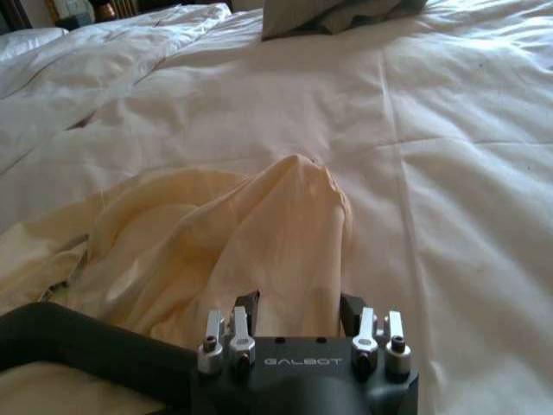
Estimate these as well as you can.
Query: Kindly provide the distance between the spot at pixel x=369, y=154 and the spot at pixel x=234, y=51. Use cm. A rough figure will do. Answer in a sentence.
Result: A string stretched from the spot at pixel x=369, y=154 to the spot at pixel x=234, y=51 would measure 56cm.
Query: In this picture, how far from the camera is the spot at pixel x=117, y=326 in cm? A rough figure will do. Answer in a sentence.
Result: Seen from the camera, the spot at pixel x=117, y=326 lies at a depth of 24cm.
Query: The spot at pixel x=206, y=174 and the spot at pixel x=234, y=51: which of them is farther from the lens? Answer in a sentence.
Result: Of the spot at pixel x=206, y=174 and the spot at pixel x=234, y=51, the camera is farther from the spot at pixel x=234, y=51.
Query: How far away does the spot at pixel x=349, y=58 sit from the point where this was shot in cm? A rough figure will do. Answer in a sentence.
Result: From where the picture was taken, the spot at pixel x=349, y=58 is about 58cm away.
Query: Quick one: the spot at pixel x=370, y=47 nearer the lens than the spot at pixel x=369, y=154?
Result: no
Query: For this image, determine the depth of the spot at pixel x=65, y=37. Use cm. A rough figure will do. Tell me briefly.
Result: The depth at the spot at pixel x=65, y=37 is 88cm.
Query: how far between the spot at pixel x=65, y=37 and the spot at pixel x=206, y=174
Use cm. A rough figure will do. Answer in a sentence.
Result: In the real scene, the spot at pixel x=65, y=37 and the spot at pixel x=206, y=174 are separated by 88cm, point to point.
